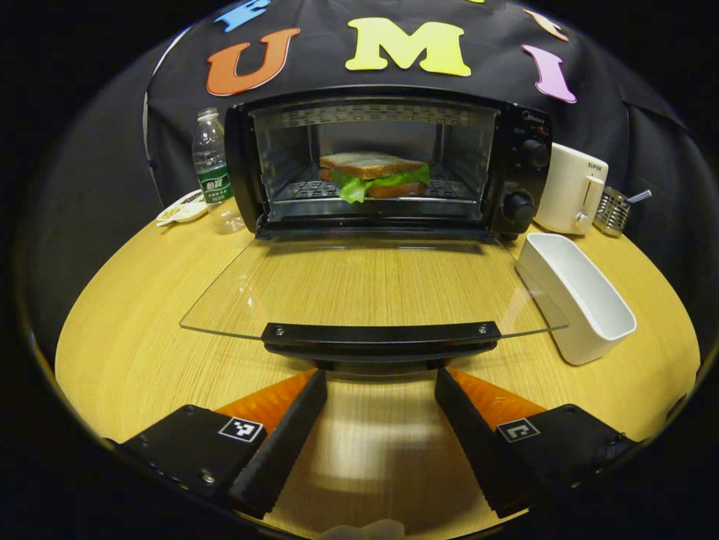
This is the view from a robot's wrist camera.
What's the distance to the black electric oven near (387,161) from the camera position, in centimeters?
The camera is 23.5 cm from the black electric oven near (387,161).

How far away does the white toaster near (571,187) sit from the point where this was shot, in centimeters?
About 20.9 cm from the camera.

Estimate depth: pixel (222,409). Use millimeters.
About 82 mm from the camera.

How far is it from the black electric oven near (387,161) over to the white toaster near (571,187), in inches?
Looks like 10.1 in.

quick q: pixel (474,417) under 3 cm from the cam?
nope

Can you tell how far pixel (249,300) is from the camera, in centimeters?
Somewhere near 20.4 cm.

